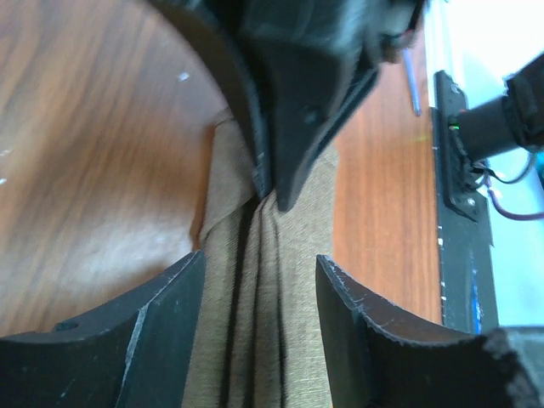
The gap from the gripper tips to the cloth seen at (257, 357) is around 0.05 meters.
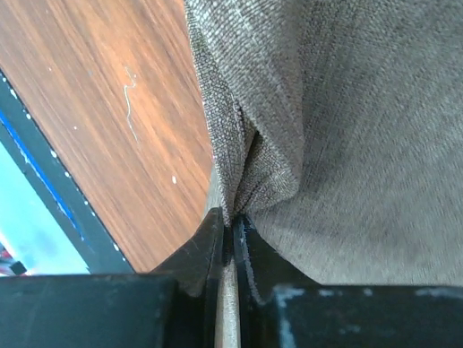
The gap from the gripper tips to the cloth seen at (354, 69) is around 0.07 meters.
